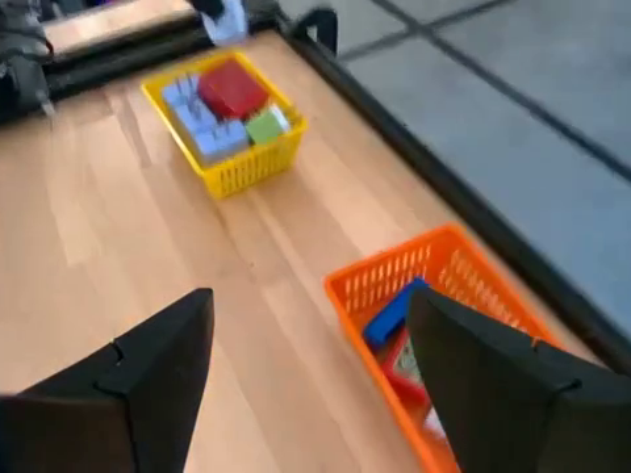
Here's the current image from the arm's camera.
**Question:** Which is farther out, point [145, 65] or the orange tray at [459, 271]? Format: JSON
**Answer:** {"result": "point [145, 65]"}

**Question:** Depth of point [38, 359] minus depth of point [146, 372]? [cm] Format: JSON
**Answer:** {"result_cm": 25.2}

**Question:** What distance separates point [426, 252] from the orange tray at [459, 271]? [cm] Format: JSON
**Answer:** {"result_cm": 2.8}

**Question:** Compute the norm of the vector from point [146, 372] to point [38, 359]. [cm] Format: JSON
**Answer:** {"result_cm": 32.7}

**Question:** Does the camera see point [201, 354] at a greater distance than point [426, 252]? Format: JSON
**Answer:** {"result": false}

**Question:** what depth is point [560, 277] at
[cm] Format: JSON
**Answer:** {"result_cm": 35.6}

